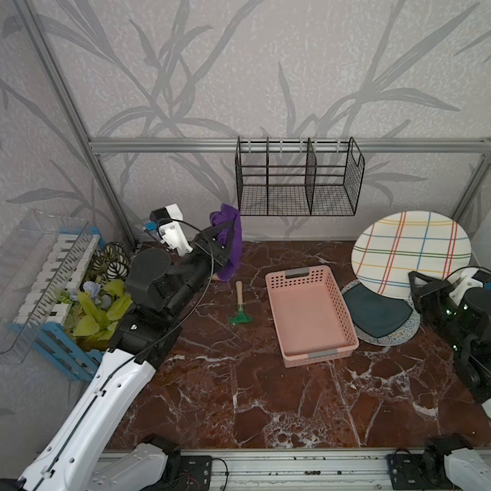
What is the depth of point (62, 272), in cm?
68.9
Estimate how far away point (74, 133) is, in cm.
90.8
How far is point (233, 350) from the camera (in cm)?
95.4
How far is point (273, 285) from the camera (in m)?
1.056
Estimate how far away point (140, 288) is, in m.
0.443
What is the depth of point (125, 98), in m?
0.875
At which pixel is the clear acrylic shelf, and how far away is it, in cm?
(9, 294), 70.9 cm
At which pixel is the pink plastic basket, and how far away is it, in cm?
(311, 311), 102.2 cm
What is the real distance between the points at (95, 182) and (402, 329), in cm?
105.0
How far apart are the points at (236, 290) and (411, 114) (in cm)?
73.2
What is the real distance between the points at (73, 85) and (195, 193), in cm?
42.7
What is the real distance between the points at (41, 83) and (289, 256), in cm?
83.7
